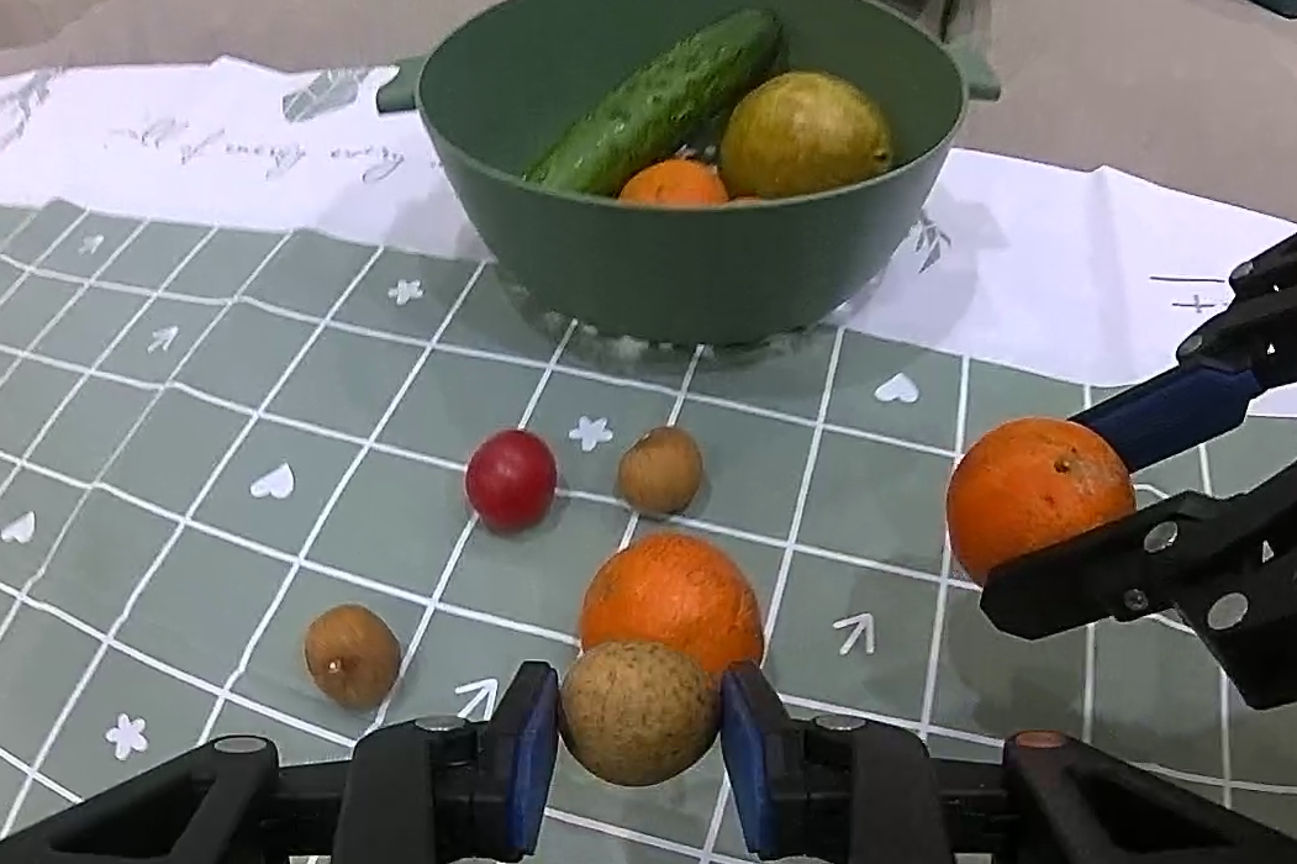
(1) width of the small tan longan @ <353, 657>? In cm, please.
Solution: I'd put it at 2.7 cm.
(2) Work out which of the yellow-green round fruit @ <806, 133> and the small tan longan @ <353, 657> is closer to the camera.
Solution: That's the small tan longan.
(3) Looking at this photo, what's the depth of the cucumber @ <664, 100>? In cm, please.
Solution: Depth: 33.9 cm.
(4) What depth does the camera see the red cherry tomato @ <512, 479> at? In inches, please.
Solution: Close to 10.4 in.
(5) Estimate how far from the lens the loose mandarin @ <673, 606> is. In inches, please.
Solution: The loose mandarin @ <673, 606> sits about 8.4 in away.
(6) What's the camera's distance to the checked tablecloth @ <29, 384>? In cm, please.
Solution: About 32.4 cm from the camera.
